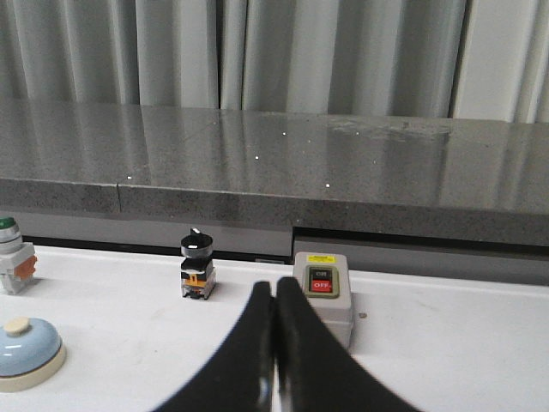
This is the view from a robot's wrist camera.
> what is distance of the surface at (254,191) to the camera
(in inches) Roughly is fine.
20
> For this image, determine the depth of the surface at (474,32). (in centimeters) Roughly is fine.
95
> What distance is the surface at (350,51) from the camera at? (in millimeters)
1069
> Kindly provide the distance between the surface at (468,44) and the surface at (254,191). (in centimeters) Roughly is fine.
73
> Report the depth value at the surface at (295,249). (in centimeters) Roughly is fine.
55
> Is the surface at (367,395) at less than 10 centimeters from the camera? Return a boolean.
True
